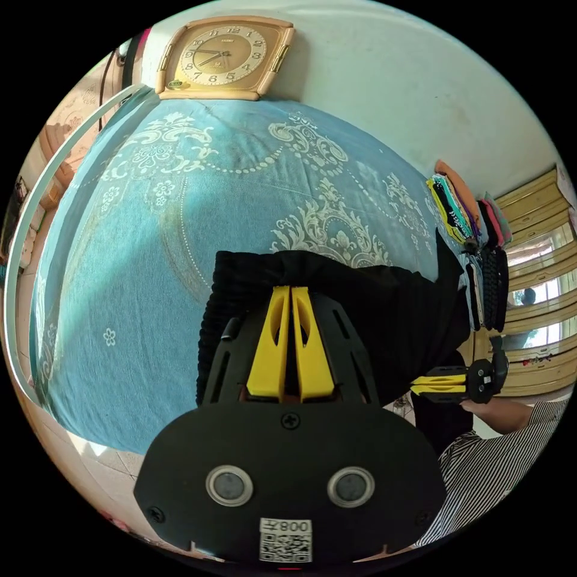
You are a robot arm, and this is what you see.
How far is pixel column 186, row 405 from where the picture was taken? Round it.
0.21 m
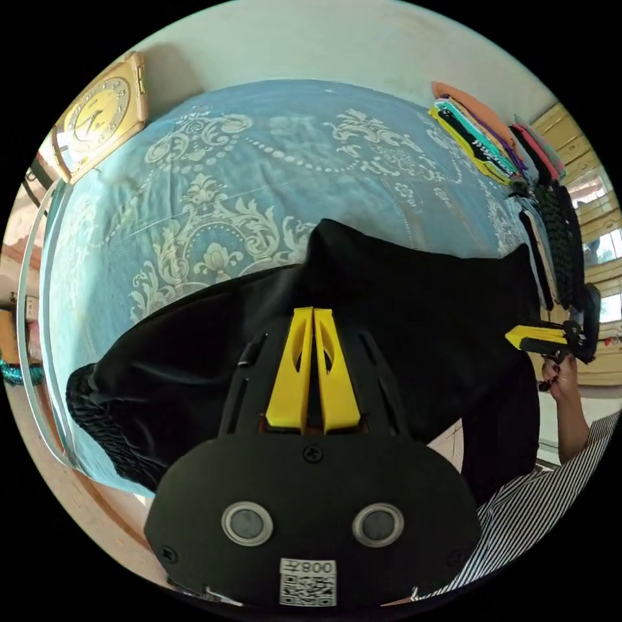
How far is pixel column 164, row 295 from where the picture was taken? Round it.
0.24 m
